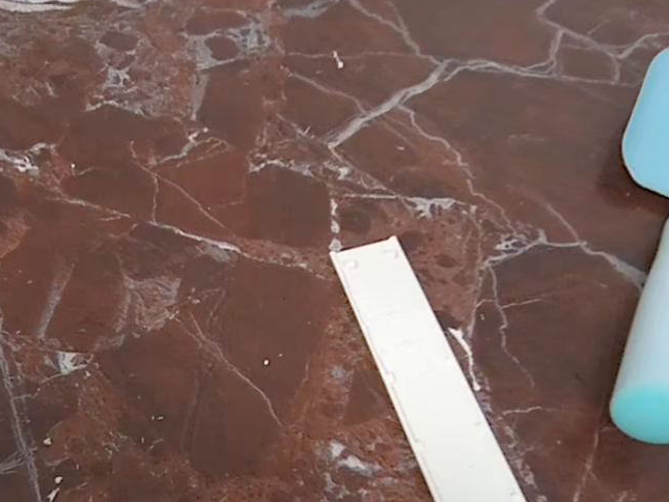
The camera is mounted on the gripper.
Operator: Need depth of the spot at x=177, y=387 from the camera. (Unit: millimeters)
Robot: about 258 millimeters
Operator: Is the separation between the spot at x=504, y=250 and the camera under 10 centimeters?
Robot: no
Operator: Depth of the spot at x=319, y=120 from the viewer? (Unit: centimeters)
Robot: about 35.4 centimeters
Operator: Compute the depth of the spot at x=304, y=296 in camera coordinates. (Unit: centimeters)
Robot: about 29.0 centimeters
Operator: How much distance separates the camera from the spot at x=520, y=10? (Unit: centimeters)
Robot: about 41.5 centimeters
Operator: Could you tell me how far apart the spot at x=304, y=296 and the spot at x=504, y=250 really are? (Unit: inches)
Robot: about 3.4 inches
